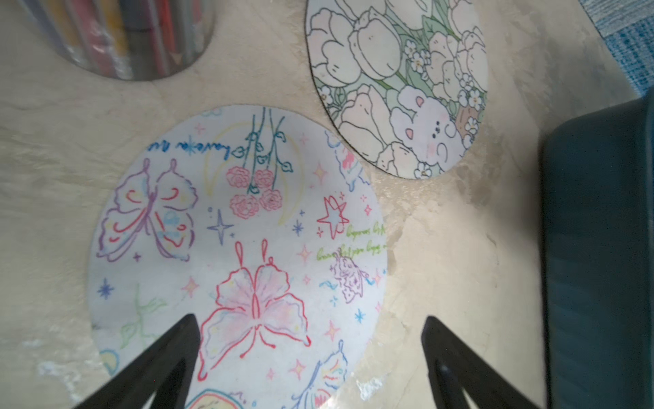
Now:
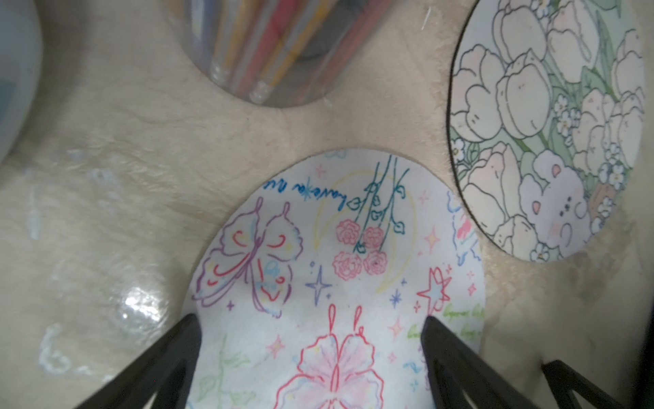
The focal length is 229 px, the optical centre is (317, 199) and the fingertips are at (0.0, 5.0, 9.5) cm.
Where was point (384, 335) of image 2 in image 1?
[294, 261]
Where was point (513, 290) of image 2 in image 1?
[409, 206]
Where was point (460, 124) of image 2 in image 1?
[322, 74]
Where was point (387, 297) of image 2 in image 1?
[289, 227]
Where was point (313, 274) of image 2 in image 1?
[212, 218]
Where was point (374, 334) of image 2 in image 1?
[285, 262]
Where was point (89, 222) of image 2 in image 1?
out of view
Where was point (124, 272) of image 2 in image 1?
[24, 244]
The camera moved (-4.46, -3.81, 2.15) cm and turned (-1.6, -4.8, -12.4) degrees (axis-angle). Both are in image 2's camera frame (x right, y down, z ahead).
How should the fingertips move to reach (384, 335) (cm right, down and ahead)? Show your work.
Match in image 1: (294, 261)
Lens distortion: small
Corrected for the turn = (294, 261) rotated by (1.6, 4.8, 12.4) degrees = (301, 250)
Parallax in y = 250 - 335 = -85 px
Pixels from centre = 250 - 199 = 51 px
Depth = (focal length × move down - pixels from centre × move ahead) / parallax = (229 × (-3.81) - 51 × 2.15) / (-85) = (-872.49 - 109.65) / (-85) = -982.14 / (-85) = 11.6 cm
Right of the camera ≈ 3.4 cm
Down from the camera ≈ 6.5 cm
From the fingertips = (right, down, depth) - fingertips = (3.4, 6.5, 11.6) - (0.0, 5.0, 9.5) = (3.4, 1.5, 2.1) cm
Between the fingers? no
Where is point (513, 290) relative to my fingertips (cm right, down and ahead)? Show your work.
Match in image 1: (409, 206)
Lens distortion: small
Corrected for the turn = (409, 206) rotated by (1.6, 4.8, 12.4) degrees = (429, 222)
Parallax in x = 429 - 513 = -84 px
Pixels from centre = 429 - 317 = 112 px
Depth = (focal length × move right - pixels from centre × move ahead) / parallax = (229 × (-4.46) - 112 × 2.15) / (-84) = (-1021.34 - 240.8) / (-84) = -1262.14 / (-84) = 15.0 cm
Right of the camera ≈ 13.0 cm
Down from the camera ≈ 5.7 cm
From the fingertips = (right, down, depth) - fingertips = (13.0, 5.7, 15.0) - (0.0, 5.0, 9.5) = (13.0, 0.7, 5.5) cm
Between the fingers? no
